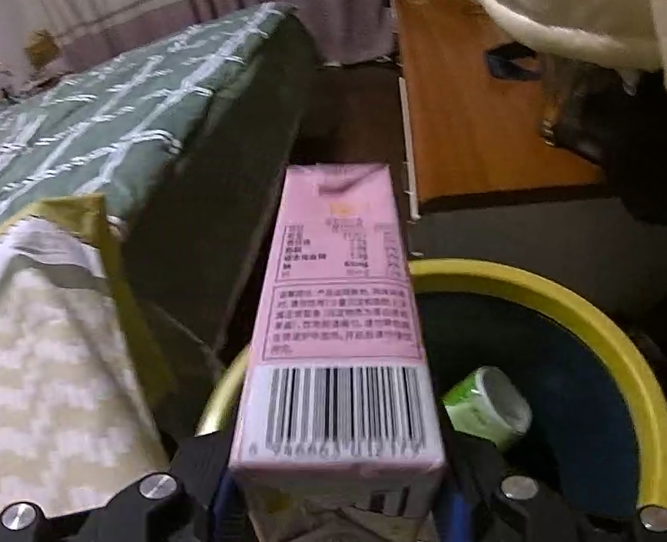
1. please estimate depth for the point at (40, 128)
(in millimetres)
1340 millimetres
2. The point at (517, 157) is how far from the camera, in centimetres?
57.9 centimetres
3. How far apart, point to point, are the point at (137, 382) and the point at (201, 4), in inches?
113.9 inches
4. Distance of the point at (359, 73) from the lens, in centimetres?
262.6 centimetres
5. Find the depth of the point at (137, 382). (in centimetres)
27.6 centimetres
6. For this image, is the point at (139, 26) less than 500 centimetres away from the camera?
Yes
